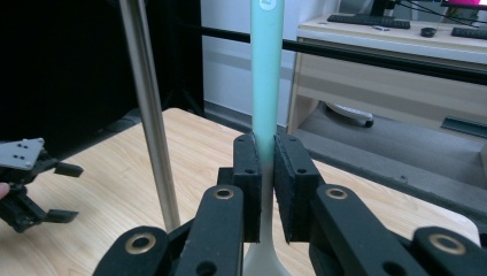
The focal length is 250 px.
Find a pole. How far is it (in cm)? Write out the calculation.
Location: (151, 115)
Edge pixels: (142, 116), (161, 113)
Size in pixels = sqrt((161 - 142)**2 + (116 - 113)**2) = 19 px
Physical size ~ 1.7 cm
Distance from the camera = focal length * physical size / size in pixels = 250 * 1.7 / 19 = 22.4 cm
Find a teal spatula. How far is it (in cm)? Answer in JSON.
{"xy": [267, 74], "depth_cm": 8.6}
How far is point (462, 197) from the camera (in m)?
1.301
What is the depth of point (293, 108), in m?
1.674
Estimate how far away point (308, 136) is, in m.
1.764
